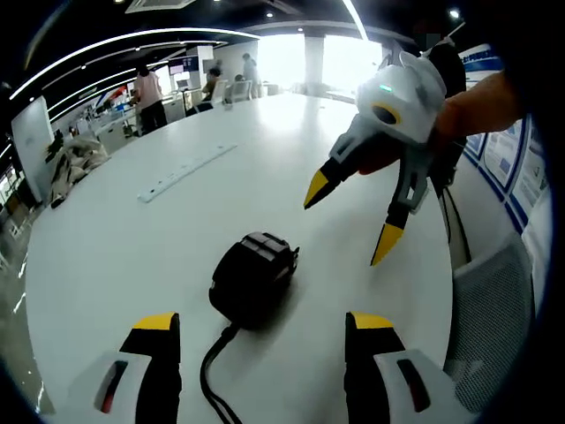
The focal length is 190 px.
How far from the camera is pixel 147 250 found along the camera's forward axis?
23.9cm

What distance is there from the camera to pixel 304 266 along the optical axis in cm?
22.8

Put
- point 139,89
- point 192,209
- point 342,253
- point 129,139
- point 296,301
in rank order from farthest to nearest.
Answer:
point 129,139 > point 139,89 > point 192,209 > point 342,253 > point 296,301

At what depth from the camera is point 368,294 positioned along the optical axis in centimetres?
19.6

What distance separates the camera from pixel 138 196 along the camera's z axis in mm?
336

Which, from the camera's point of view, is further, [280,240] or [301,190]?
[301,190]

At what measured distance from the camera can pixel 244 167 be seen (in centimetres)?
40.0

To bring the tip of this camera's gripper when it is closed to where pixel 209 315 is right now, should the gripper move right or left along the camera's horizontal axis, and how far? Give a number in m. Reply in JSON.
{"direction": "left", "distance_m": 0.071}

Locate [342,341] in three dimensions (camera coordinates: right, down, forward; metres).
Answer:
(0.075, 0.124, 0.159)

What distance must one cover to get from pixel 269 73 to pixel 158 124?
3629 mm

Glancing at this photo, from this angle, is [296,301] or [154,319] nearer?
[154,319]

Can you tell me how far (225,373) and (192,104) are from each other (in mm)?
3622

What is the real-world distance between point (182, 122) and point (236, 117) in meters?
0.297

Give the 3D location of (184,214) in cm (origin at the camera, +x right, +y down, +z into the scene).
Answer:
(-14.5, -1.6, 29.4)

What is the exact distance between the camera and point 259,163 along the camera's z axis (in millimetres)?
412

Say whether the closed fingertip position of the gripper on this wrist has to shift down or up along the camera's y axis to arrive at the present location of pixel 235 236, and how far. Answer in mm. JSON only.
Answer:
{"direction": "up", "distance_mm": 40}

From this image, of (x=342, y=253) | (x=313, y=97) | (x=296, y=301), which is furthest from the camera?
(x=313, y=97)

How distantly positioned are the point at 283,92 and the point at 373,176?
518.9 cm

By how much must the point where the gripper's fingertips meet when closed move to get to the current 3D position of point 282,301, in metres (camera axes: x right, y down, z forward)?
(0.009, 0.028, 0.080)

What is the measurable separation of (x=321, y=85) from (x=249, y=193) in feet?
16.729

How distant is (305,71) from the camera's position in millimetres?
3694

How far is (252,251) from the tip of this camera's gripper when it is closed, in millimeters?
49

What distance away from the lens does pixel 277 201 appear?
316mm

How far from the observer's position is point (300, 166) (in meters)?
0.406

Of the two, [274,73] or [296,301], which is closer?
[296,301]

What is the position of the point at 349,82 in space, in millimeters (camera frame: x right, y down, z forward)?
(1942, -3489, 3362)

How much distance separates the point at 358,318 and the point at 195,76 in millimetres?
4190
